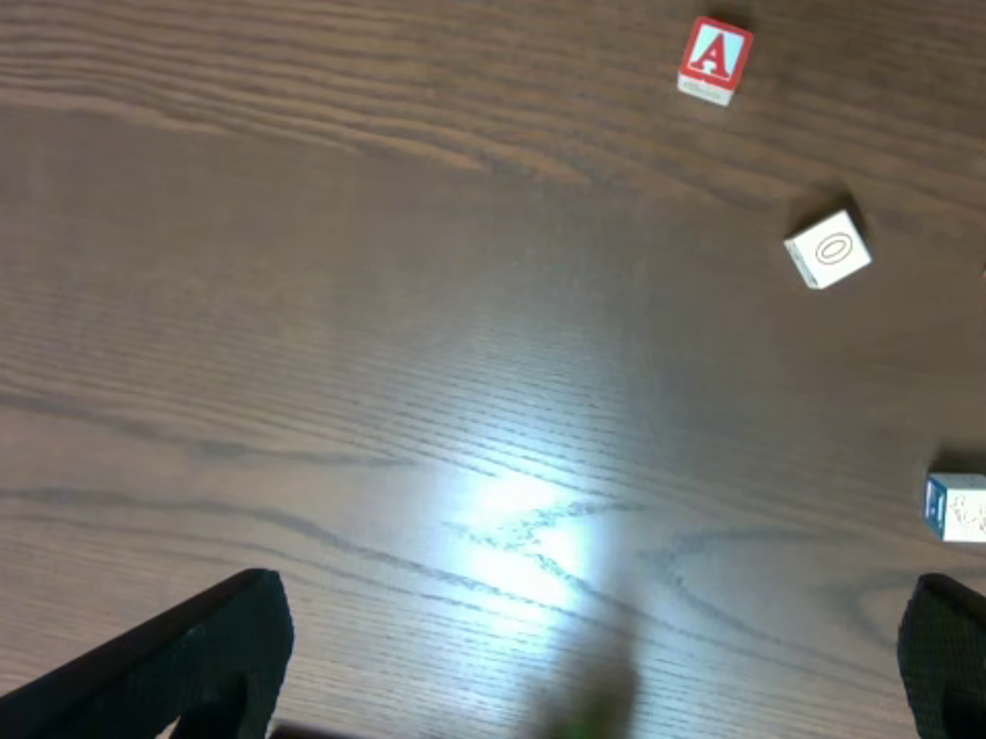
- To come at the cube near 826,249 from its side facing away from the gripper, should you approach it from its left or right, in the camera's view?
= right
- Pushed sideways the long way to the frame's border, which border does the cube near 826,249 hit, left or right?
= left
